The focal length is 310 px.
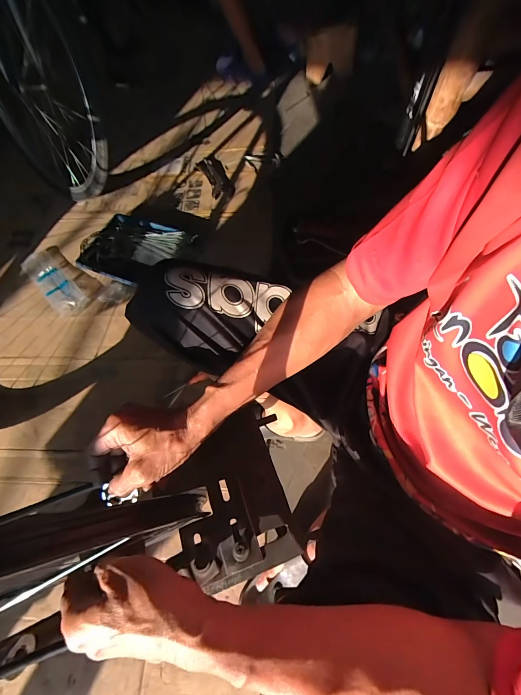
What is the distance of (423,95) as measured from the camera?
80.2 centimetres

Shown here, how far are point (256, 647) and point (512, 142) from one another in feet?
1.193

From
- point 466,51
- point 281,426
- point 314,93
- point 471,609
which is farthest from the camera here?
point 314,93

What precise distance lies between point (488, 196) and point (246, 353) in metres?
0.241

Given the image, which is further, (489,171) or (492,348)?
(492,348)

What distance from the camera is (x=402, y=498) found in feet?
1.195

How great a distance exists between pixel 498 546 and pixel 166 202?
1.236m

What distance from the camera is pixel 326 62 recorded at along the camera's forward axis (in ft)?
4.112

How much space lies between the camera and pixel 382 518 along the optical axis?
1.158 feet

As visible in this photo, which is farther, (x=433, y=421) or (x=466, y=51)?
(x=466, y=51)

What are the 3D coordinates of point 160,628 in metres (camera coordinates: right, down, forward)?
(-0.070, 0.197, 0.217)

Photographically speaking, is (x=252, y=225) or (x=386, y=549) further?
(x=252, y=225)

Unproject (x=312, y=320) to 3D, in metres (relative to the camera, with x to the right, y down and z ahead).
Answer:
(0.058, -0.030, 0.344)

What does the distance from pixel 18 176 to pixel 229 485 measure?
1386 millimetres

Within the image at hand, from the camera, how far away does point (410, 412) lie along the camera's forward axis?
347 millimetres

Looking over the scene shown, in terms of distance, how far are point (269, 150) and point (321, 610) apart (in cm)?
133.5

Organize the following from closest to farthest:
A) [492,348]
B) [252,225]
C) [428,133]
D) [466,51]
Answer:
[492,348]
[466,51]
[428,133]
[252,225]

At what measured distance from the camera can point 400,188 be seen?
0.950 m

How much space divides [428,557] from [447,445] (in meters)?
0.125

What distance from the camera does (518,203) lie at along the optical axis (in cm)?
17.7

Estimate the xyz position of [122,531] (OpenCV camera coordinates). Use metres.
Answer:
(-0.082, 0.108, 0.182)

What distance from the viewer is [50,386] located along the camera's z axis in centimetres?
82.5

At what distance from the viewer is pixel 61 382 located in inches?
32.67
